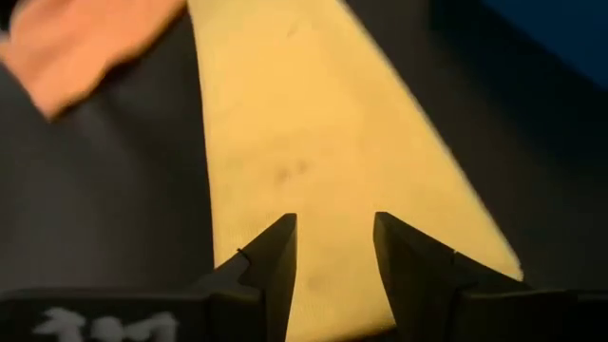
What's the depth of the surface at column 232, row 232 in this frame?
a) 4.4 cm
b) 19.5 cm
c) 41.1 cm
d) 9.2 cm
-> b
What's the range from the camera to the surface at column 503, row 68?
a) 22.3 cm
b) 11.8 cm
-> a
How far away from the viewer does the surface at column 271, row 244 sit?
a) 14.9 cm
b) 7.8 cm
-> b
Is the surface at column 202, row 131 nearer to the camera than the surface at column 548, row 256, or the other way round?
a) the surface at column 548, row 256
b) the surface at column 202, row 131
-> a
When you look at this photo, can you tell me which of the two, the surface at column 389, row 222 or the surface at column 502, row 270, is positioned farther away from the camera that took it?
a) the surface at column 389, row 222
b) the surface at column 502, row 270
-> b
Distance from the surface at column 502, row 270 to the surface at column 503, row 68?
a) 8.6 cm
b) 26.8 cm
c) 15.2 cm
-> c
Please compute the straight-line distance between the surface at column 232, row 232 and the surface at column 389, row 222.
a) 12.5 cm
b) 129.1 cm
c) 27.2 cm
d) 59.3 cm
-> a
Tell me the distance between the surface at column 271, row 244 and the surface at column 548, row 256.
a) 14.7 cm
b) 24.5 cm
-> a
